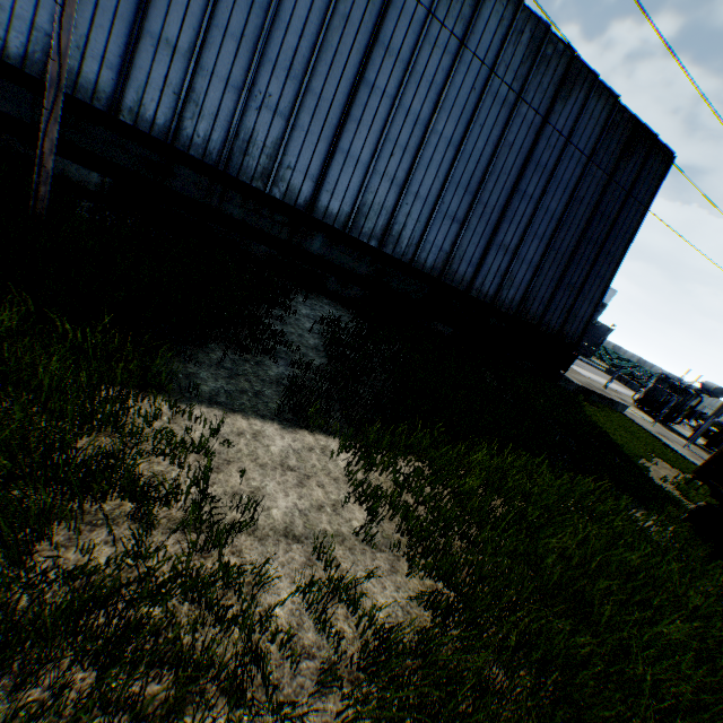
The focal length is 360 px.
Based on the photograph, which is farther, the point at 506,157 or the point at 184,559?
the point at 506,157

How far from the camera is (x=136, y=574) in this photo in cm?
279

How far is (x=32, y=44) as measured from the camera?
9.05 m

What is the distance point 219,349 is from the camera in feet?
20.7

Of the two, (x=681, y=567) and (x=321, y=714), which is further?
(x=681, y=567)

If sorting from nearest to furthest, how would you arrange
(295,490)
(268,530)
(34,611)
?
(34,611), (268,530), (295,490)

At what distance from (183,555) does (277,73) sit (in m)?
13.0

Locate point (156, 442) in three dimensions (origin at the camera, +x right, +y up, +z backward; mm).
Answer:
(-2248, -885, -3963)

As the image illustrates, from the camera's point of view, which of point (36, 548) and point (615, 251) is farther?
point (615, 251)

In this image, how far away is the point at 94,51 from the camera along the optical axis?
31.0ft

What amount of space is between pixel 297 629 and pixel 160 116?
42.0ft

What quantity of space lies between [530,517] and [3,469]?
6.07 meters

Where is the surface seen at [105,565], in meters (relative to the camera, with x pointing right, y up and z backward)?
(-1.93, -1.54, -2.73)

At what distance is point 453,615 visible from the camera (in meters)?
3.73

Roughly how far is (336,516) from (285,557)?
87 centimetres

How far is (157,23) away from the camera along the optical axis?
970 centimetres

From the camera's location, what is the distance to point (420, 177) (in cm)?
1316

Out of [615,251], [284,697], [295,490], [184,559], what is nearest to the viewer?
[284,697]

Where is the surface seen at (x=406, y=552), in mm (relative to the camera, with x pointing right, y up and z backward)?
(513, -2199, -4152)

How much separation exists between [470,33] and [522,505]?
15.0 m

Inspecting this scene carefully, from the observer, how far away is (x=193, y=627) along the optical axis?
8.29 feet

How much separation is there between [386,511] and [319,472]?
1.02 m

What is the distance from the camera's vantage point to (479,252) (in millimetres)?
14805
